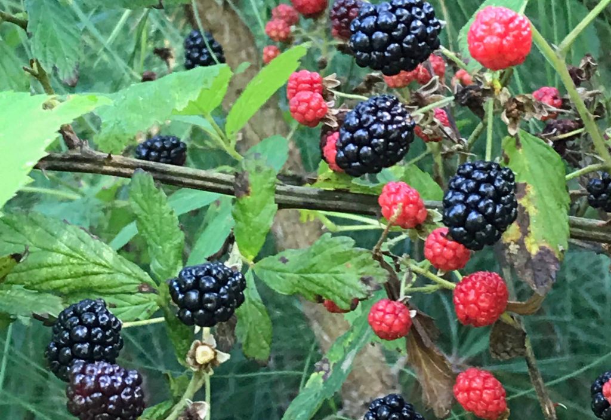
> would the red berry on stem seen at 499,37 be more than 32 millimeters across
No
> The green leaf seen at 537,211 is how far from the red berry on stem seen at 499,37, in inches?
1.7 inches
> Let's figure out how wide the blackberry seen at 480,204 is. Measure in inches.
0.7 inches
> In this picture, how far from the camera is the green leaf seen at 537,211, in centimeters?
23.1 centimeters
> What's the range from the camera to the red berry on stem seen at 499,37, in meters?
0.214 meters
